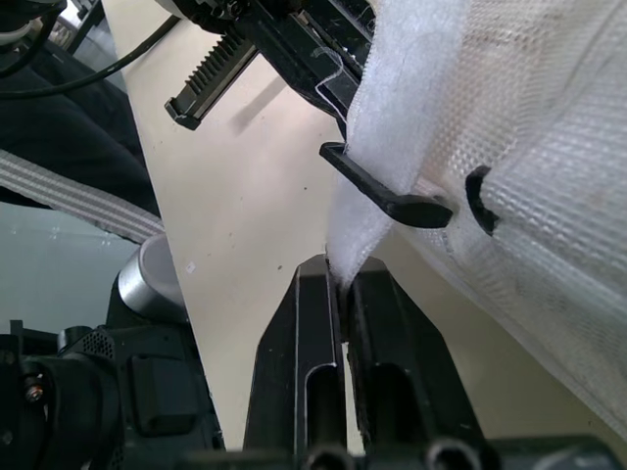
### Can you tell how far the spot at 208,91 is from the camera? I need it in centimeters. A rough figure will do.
That's 14 cm.

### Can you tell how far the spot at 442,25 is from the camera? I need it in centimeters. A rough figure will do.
Its depth is about 6 cm.

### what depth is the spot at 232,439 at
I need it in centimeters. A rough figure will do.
I'd estimate 14 cm.

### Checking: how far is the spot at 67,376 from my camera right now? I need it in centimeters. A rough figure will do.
Approximately 23 cm.

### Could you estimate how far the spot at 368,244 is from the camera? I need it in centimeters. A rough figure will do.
Estimated at 8 cm.

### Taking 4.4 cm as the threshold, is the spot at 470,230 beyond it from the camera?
Yes.

